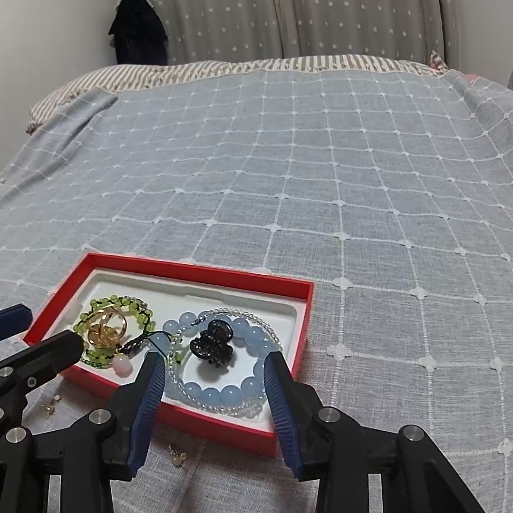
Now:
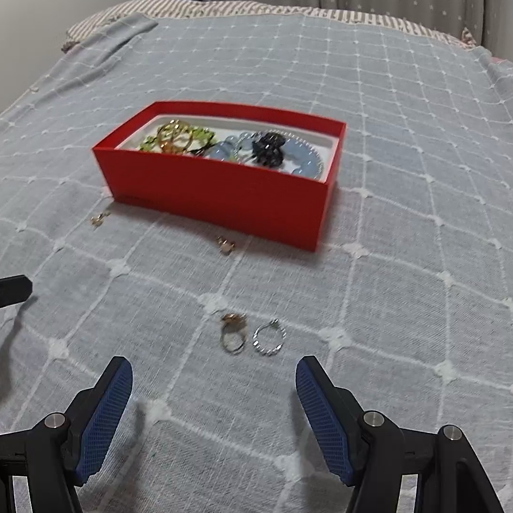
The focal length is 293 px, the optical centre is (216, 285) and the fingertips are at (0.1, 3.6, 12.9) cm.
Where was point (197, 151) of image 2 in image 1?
[134, 343]
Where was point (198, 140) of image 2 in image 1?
[136, 320]
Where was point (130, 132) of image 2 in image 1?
[63, 305]
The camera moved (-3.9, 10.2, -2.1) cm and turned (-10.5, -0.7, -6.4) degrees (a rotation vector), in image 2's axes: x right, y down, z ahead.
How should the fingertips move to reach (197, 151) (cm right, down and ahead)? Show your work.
Same point in image 1: (134, 343)
Lens distortion: too large to triangulate
Depth by eye ≈ 20.9 cm
Right of the camera ≈ -1.5 cm
Down from the camera ≈ -10.3 cm
From the fingertips = (right, down, depth) − fingertips = (-1.5, -10.3, 20.9) − (0.1, 3.6, 12.9) = (-1.6, -13.9, 8.0) cm
Between the fingers? no
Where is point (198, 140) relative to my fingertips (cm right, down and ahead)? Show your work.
Same point in image 1: (136, 320)
Lens distortion: too large to triangulate
Depth by eye ≈ 21.5 cm
Right of the camera ≈ -1.4 cm
Down from the camera ≈ -11.7 cm
From the fingertips = (right, down, depth) − fingertips = (-1.4, -11.7, 21.5) − (0.1, 3.6, 12.9) = (-1.5, -15.3, 8.6) cm
Between the fingers? no
